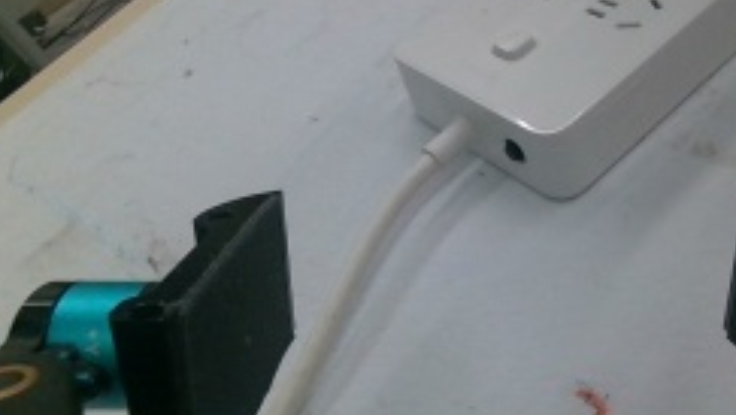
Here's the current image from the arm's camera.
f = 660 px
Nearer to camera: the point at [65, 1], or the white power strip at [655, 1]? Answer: The white power strip at [655, 1]
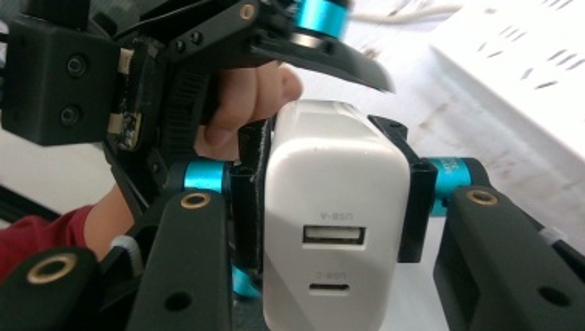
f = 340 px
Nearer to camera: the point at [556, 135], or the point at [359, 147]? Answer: The point at [359, 147]
